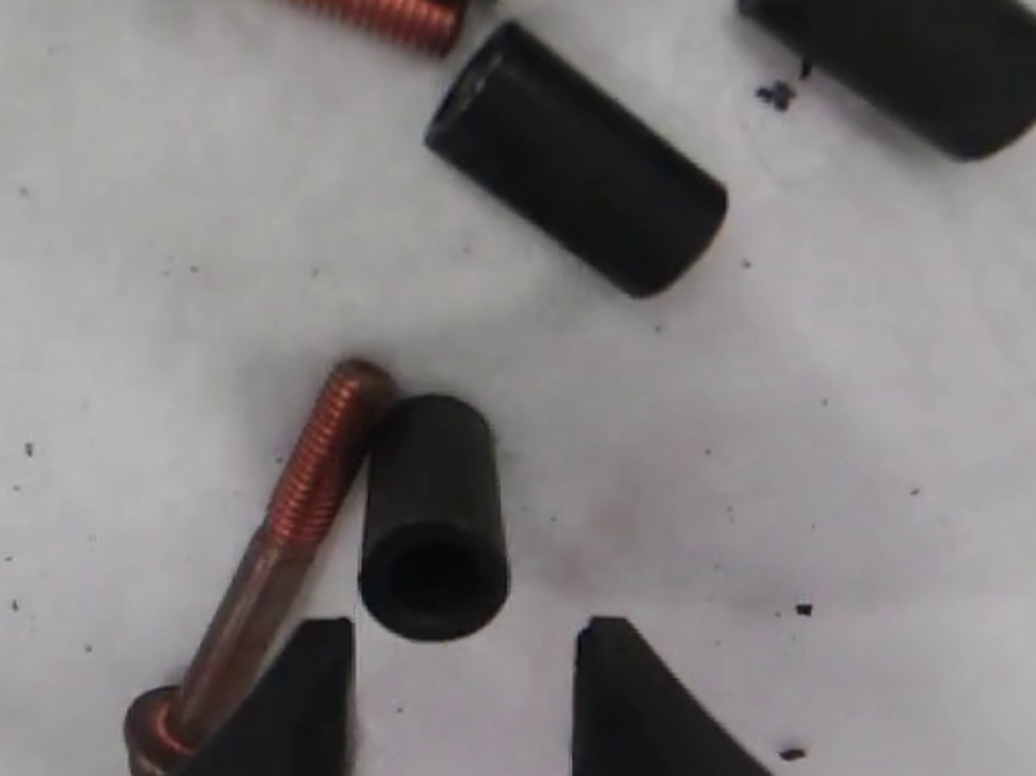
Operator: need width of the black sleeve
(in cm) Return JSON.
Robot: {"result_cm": 1.7}
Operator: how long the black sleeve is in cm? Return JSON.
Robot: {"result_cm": 3.4}
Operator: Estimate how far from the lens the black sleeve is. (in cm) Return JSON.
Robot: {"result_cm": 11.5}
